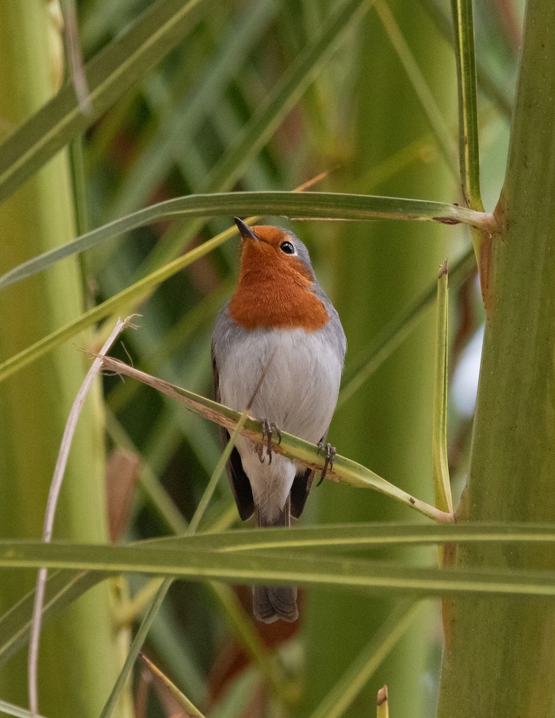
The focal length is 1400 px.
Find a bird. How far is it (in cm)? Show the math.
Location: (286, 377)
Edge pixels: (272, 621), (278, 228)
Size in the image = √((278 − 272)² + (621 − 228)²) = 393 px
Real size ≈ 13.3 cm
Distance from the camera = focal length × real size / size in the image = 1400 × 13.3 / 393 = 47.4 cm
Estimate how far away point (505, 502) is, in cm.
28.6
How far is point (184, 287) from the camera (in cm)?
53.0
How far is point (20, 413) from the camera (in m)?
0.353
